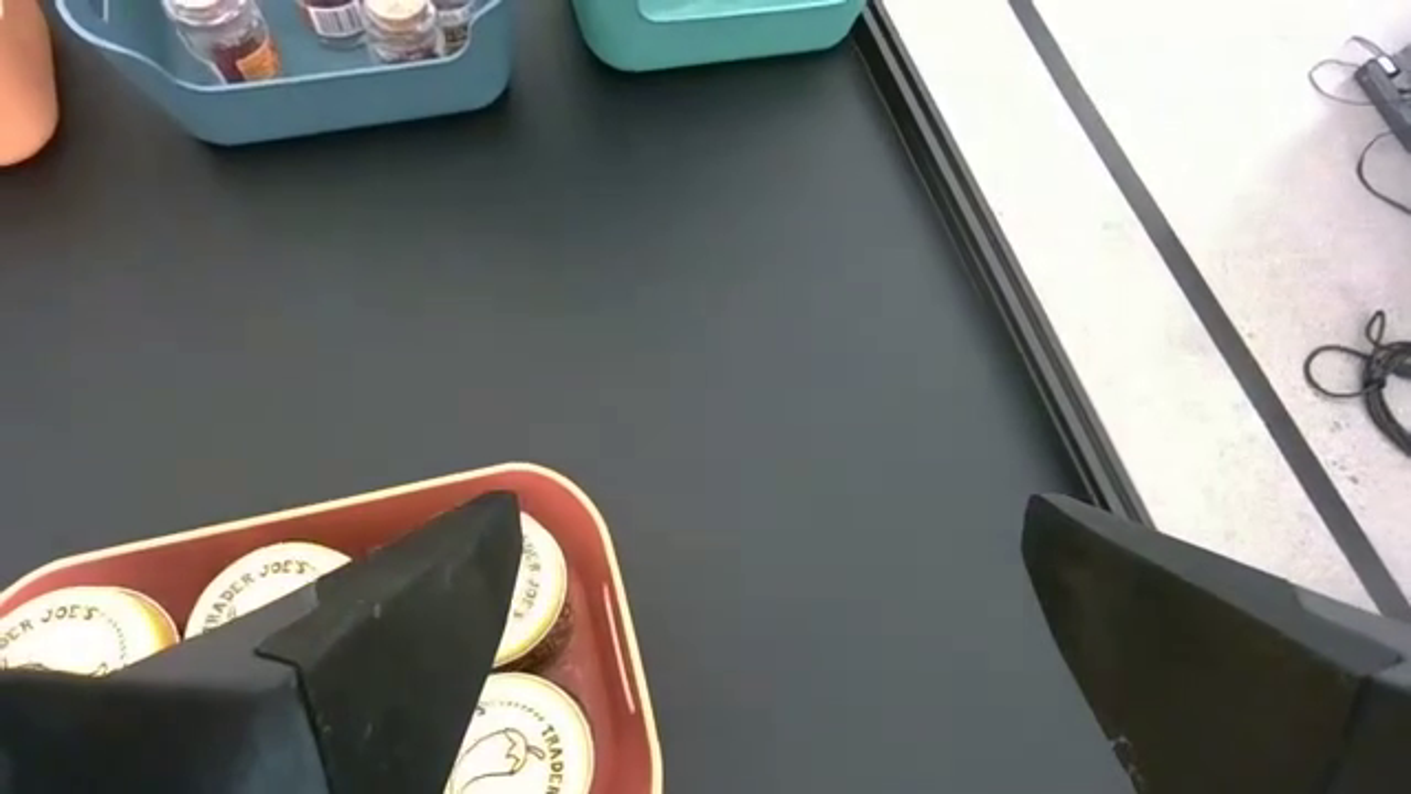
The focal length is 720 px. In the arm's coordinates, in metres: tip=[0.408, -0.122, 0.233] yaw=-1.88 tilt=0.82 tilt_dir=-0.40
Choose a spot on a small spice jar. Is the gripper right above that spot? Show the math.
Small spice jar: pixel (536, 638)
Spot straight below the gripper: (677, 672)
Gap right in the image ≈ -0.050 m
Gap up in the image ≈ 0.000 m
Image right, in the arm's axes = (cos(yaw), sin(yaw)) = (cos(-1.88), sin(-1.88)) = (-0.304, -0.953)
Image up, in the arm's axes = (-sin(yaw), cos(yaw)) = (0.953, -0.304)
Move = gap right × image right + gap up × image up = -0.050 × (-0.304, -0.953) + 0.000 × (0.953, -0.304) = (0.015, 0.048) m
Goal = tip + move = (0.408, -0.122) + (0.015, 0.048) = (0.423, -0.074) m
Length of the move = √(0.015² + 0.048²) = 0.050 m
Lined up (within 0.02 m)? 0.050 ≥ 0.02, so no
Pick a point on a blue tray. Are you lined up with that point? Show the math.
Blue tray: pixel (340, 91)
Spot straight below the gripper: (677, 672)
Gap right in the image ≈ -0.188 m
Gap up in the image ≈ 0.277 m
Image right, in the arm's axes = (cos(yaw), sin(yaw)) = (cos(-1.88), sin(-1.88)) = (-0.304, -0.953)
Image up, in the arm's axes = (-sin(yaw), cos(yaw)) = (0.953, -0.304)
Move = gap right × image right + gap up × image up = -0.188 × (-0.304, -0.953) + 0.277 × (0.953, -0.304) = (0.321, 0.095) m
Goal = tip + move = (0.408, -0.122) + (0.321, 0.095) = (0.729, -0.027) m
Length of the move = √(0.321² + 0.095²) = 0.335 m
Lined up (within 0.02 m)? 0.335 ≥ 0.02, so no
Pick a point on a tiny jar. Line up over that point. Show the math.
Tiny jar: pixel (248, 45)
Spot straight below the gripper: (677, 672)
Gap right in the image ≈ -0.242 m
Gap up in the image ≈ 0.303 m
Image right, in the arm's axes = (cos(yaw), sin(yaw)) = (cos(-1.88), sin(-1.88)) = (-0.304, -0.953)
Image up, in the arm's axes = (-sin(yaw), cos(yaw)) = (0.953, -0.304)
Move = gap right × image right + gap up × image up = -0.242 × (-0.304, -0.953) + 0.303 × (0.953, -0.304) = (0.362, 0.139) m
Goal = tip + move = (0.408, -0.122) + (0.362, 0.139) = (0.770, 0.017) m
Length of the move = √(0.362² + 0.139²) = 0.388 m
Already lined up (within 0.02 m)? 0.388 ≥ 0.02, so no
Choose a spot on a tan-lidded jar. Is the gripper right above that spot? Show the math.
Tan-lidded jar: pixel (281, 565)
Spot straight below the gripper: (677, 672)
Gap right in the image ≈ -0.127 m
Gap up in the image ≈ 0.017 m
Image right, in the arm's axes = (cos(yaw), sin(yaw)) = (cos(-1.88), sin(-1.88)) = (-0.304, -0.953)
Image up, in the arm's axes = (-sin(yaw), cos(yaw)) = (0.953, -0.304)
Move = gap right × image right + gap up × image up = -0.127 × (-0.304, -0.953) + 0.017 × (0.953, -0.304) = (0.055, 0.116) m
Goal = tip + move = (0.408, -0.122) + (0.055, 0.116) = (0.463, -0.006) m
Length of the move = √(0.055² + 0.116²) = 0.128 m
Lined up (within 0.02 m)? 0.128 ≥ 0.02, so no
